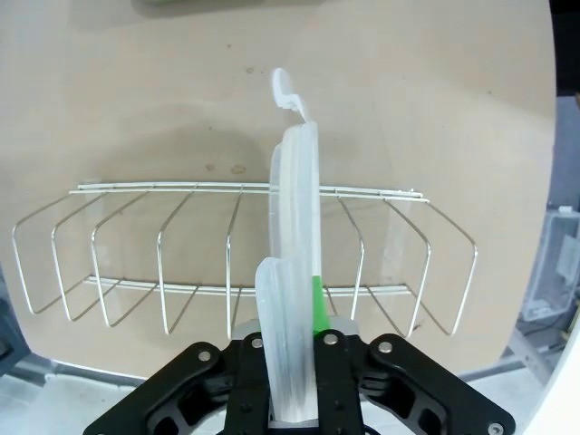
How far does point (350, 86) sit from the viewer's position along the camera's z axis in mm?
239

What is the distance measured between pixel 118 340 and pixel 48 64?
28.2cm

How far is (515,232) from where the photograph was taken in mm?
283

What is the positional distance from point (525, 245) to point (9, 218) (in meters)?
0.546

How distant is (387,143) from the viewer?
0.254 m

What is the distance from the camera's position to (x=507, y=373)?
1.463 m

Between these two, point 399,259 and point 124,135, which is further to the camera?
point 399,259

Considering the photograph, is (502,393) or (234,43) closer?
(234,43)

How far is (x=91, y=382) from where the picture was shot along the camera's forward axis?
131.0 centimetres

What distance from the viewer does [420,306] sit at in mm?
301

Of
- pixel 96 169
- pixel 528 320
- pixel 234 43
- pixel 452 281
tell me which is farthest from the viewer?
pixel 528 320

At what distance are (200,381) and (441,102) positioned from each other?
26.5cm

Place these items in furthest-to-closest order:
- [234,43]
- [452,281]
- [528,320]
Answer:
[528,320], [452,281], [234,43]

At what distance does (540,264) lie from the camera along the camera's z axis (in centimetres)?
123.8

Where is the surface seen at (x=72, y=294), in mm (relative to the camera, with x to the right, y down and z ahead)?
(-223, 71, 283)

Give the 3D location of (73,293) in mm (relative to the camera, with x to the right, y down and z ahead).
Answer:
(-221, 69, 282)

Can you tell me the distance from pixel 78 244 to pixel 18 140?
123mm

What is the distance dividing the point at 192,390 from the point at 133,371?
286mm

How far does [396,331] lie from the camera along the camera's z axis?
0.308m

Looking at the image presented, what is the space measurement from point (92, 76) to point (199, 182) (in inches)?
5.35

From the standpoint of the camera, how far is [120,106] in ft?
0.769

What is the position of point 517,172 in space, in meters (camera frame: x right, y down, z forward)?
(0.221, -0.052, 0.264)

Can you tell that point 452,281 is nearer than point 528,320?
Yes
